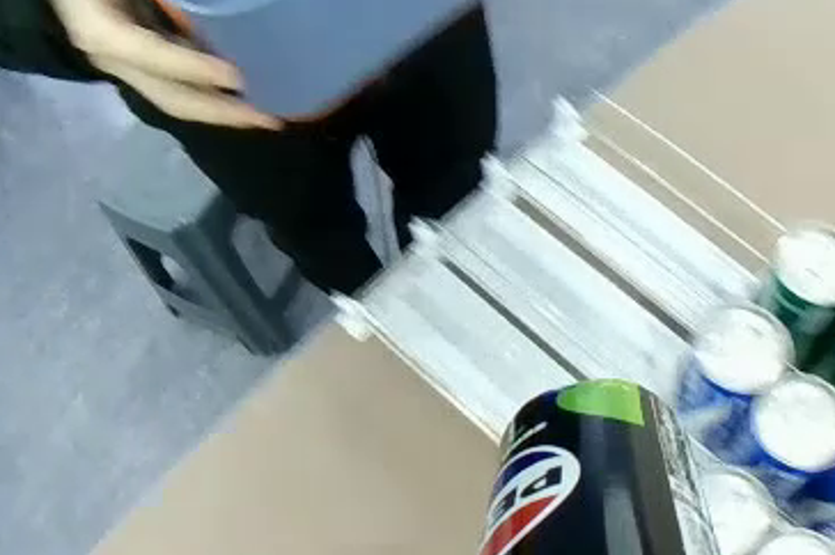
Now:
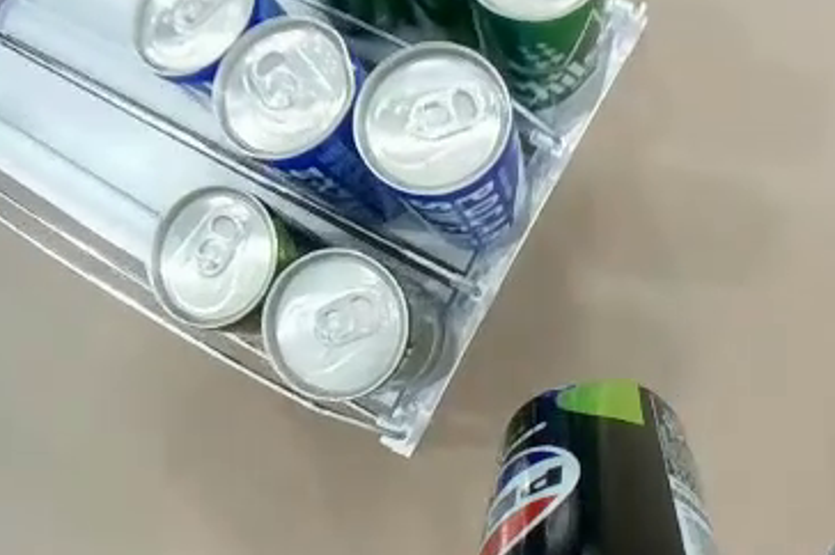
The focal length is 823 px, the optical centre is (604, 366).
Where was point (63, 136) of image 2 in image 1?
[499, 365]
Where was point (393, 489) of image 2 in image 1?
out of view
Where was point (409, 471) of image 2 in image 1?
out of view
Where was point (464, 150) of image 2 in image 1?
out of view
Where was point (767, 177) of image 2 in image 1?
out of view
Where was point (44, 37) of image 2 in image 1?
[489, 276]
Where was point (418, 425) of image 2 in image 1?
out of view
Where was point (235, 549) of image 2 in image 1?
out of view
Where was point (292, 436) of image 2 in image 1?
out of view
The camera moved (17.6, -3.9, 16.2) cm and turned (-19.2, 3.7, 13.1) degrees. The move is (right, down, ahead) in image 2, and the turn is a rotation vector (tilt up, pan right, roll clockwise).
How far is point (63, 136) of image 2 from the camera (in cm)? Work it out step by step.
Match in image 1: (499, 365)
Lens distortion: too large to triangulate
Estimated depth ≈ 38.4 cm
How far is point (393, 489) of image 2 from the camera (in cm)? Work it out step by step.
Match in image 1: out of view, so can't triangulate
Estimated depth ≈ 39.8 cm
